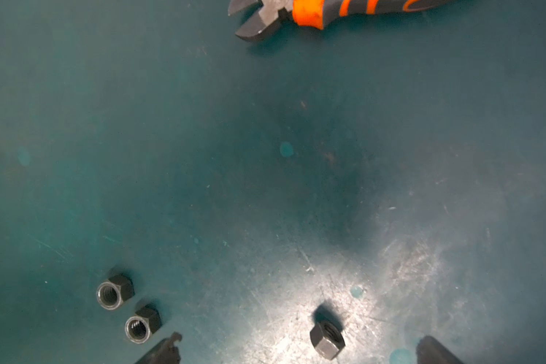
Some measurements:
If the image were spun a whole turn in its own plane, would the dark nut at (326, 336) lie to the left or right of the black nut at (143, 323)?
=> Right.
If the wrist rolled 180 degrees so the camera is upside down, would the black nut at (143, 323) show up to the left or right of the dark nut at (326, 336)?
=> Right.
